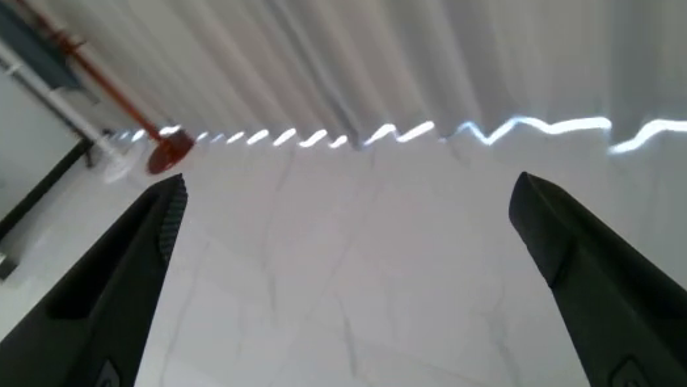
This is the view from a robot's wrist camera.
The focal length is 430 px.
How far apart are the surface at <433, 294> and the surface at <39, 53> in real space, point to point?

2.04 m.

What distance separates the surface at <473, 81> from the camera?

1.26 m.

Depth to the surface at <433, 294>, please.

1.16 m.

distance the surface at <484, 374> and the surface at <473, 81>

0.79 m.

what depth is the surface at <223, 129> at

2.10 m.

I'm checking: the surface at <363, 122> further than 1 m from the camera? Yes or no?

Yes.

Relative to the camera, is the surface at <484, 374> farther off than the surface at <39, 53>? Yes or no?

No.

